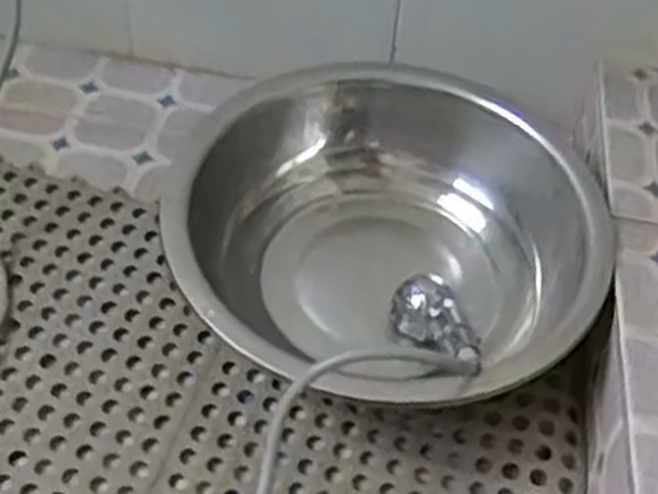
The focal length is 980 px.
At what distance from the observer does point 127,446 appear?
0.713 meters

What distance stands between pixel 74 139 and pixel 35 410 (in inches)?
12.26

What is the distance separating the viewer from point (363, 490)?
691 mm

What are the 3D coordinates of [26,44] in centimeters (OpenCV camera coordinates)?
(-30.9, -20.7, 101.5)

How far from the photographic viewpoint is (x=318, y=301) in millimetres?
802

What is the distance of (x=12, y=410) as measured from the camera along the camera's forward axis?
726mm

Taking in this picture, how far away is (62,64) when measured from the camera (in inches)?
39.70

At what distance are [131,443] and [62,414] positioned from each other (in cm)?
5.7

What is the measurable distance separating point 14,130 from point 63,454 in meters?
0.369

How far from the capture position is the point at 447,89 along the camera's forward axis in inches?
33.71

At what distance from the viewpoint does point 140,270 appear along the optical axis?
0.826m

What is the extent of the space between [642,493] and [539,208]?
290mm

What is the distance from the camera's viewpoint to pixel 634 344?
66.6 centimetres

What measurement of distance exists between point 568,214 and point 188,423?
339mm

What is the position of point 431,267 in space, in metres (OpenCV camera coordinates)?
(0.088, 0.017, 0.840)

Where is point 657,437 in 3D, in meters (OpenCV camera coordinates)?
(0.207, 0.120, 0.612)

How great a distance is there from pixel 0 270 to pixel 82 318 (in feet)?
0.294

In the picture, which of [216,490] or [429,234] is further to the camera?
[429,234]

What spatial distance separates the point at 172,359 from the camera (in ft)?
2.502

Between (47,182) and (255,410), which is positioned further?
(47,182)

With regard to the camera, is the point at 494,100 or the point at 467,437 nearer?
the point at 467,437
